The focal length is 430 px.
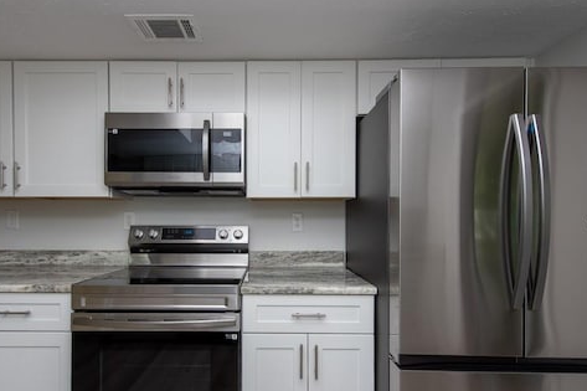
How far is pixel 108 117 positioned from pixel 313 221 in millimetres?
1334

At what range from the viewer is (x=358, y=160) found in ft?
7.97

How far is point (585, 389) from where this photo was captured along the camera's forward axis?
1604mm

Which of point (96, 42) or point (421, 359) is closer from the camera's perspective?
point (421, 359)

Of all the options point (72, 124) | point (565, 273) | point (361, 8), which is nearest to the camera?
point (565, 273)

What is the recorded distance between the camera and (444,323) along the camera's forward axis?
160 centimetres

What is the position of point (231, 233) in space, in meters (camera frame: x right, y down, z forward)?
(-0.38, 0.24, 2.62)

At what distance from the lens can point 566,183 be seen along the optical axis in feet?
5.30

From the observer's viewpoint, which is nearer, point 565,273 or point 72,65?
point 565,273

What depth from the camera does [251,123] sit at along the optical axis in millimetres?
2393

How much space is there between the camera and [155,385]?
1.85 meters

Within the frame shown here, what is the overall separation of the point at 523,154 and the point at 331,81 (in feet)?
3.85

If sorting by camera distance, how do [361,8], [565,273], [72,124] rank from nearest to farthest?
[565,273], [361,8], [72,124]

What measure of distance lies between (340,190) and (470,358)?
1099mm

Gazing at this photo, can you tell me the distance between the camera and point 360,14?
76.4 inches

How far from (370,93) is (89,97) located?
5.07 feet

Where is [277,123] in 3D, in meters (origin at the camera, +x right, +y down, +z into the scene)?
(-0.09, -0.39, 2.41)

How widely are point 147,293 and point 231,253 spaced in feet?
2.59

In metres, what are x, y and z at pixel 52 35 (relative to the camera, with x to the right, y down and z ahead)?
(-1.16, -0.77, 2.06)

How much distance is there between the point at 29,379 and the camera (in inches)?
74.4

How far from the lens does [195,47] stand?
2240mm

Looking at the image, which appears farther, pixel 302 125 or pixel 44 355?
pixel 302 125

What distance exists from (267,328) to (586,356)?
4.00 ft
